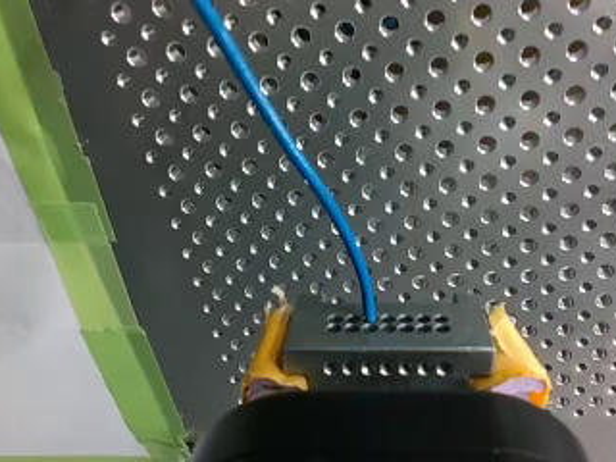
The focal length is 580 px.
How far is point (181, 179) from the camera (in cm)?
30.8
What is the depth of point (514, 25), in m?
0.252
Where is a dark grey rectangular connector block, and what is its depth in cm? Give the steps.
Location: (426, 349)
Endpoints: (285, 342), (491, 342)
Apparent span = 491 - 285 = 206 px
True span ≈ 4.1 cm
Distance = focal length * true span / apparent span = 580 * 4.1 / 206 = 11.5 cm
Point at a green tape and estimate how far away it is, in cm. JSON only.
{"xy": [18, 76], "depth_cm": 28.3}
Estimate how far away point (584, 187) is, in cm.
29.0
